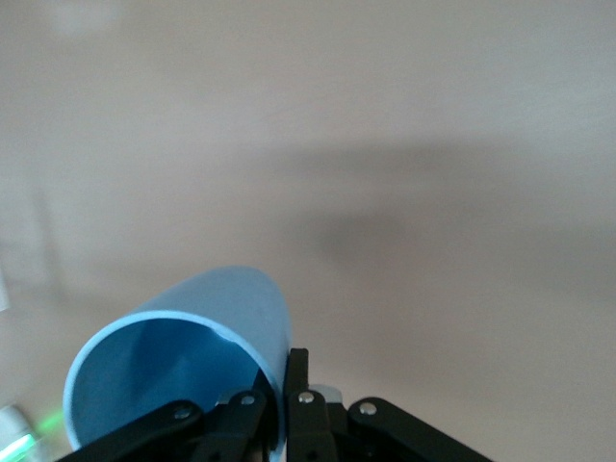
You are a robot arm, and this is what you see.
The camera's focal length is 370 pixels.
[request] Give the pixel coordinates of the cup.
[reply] <182, 370>
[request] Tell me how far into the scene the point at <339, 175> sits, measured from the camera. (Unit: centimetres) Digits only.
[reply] 43.1
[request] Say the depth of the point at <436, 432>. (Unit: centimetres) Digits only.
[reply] 9.9
